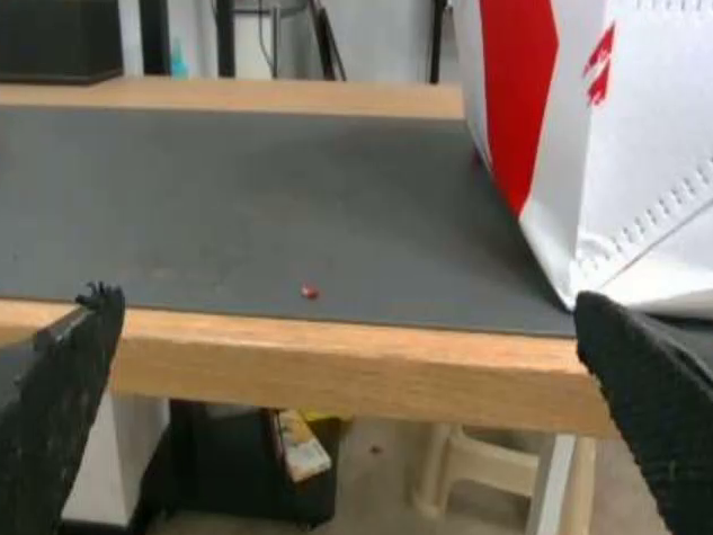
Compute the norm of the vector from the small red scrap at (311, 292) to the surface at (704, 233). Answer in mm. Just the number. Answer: 173
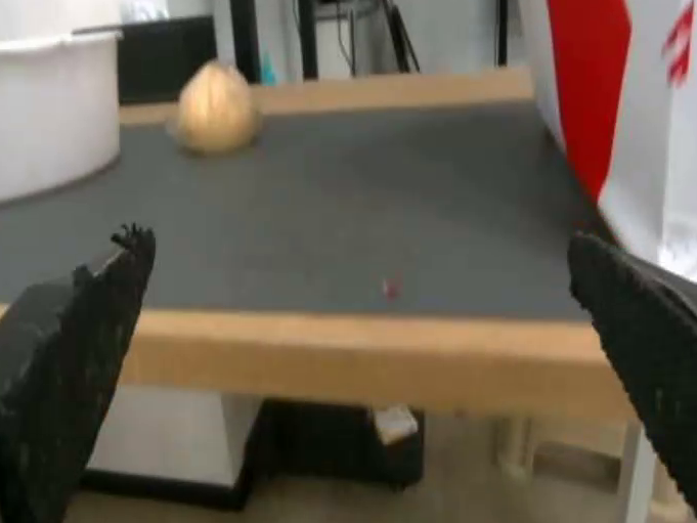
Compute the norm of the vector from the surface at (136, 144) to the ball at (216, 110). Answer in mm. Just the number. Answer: 147
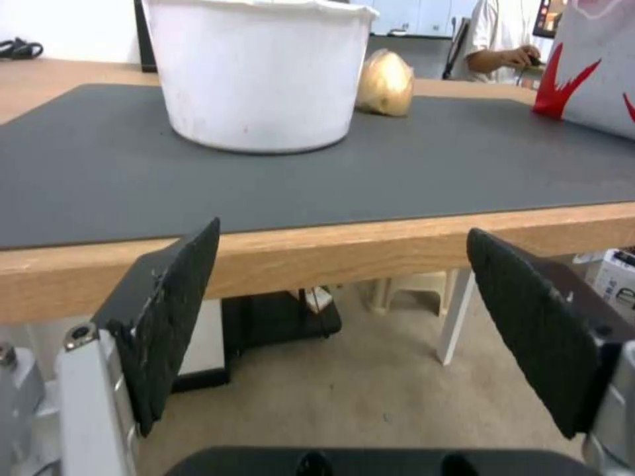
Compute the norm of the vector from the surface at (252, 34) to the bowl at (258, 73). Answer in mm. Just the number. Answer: 22
